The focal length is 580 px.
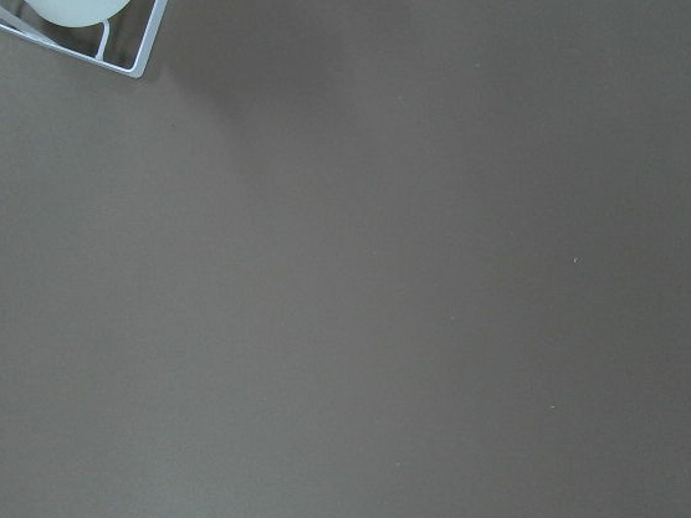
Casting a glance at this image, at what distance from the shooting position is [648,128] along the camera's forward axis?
1.277 feet

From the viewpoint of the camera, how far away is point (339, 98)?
0.391 meters

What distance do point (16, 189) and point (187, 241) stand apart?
123mm

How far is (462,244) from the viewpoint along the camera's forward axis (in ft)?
1.288

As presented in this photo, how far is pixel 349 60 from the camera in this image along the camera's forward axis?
15.36 inches

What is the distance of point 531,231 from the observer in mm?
392

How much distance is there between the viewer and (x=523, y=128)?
0.390 metres

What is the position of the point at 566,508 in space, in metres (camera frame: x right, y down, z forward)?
(0.152, 0.172, 0.396)

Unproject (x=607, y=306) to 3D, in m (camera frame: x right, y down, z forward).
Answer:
(0.177, 0.032, 0.393)

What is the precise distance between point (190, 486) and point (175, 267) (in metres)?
0.153

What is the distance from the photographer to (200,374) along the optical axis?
1.300 feet

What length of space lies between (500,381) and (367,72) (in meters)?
0.228

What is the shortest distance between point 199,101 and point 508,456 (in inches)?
12.64

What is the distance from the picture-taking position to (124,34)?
388mm

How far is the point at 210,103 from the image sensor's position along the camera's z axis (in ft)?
1.285

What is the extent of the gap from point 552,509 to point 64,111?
43.2 cm

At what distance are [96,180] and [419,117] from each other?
0.224m

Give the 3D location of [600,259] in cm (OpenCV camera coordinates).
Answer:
(17.2, 0.0, 39.2)
